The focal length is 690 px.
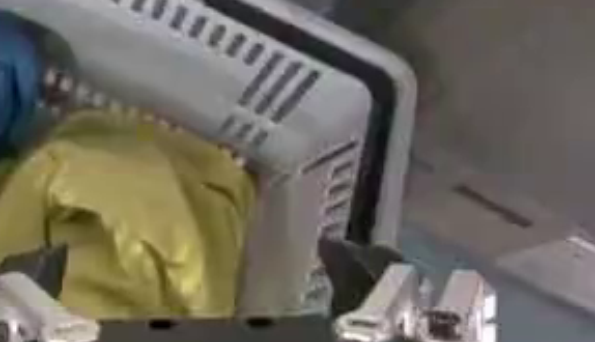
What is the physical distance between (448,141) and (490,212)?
0.105 meters

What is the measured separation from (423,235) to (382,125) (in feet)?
0.910

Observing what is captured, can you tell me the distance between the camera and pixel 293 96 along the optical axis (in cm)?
55.1

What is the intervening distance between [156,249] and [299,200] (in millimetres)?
126

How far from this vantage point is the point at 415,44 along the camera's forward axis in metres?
0.606

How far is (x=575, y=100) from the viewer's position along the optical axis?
56.4cm

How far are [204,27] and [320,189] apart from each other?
0.506 feet

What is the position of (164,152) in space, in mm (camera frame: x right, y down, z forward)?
(-109, -15, 553)

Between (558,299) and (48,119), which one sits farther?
(558,299)

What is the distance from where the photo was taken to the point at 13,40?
20.19 inches

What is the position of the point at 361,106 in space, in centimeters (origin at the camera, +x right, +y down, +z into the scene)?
(4.6, -4.9, 53.0)

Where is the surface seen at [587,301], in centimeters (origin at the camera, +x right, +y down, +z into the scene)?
(29.5, 13.2, 80.3)

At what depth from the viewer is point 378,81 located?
0.519m

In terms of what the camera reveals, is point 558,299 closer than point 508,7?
No

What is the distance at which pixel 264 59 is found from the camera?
20.90 inches

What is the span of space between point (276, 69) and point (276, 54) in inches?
0.58

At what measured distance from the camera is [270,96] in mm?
560

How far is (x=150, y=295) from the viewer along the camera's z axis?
1.676 feet

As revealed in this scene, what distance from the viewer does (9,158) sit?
1.771 feet

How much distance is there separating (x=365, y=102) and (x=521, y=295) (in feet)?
1.212

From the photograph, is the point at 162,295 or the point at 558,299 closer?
the point at 162,295
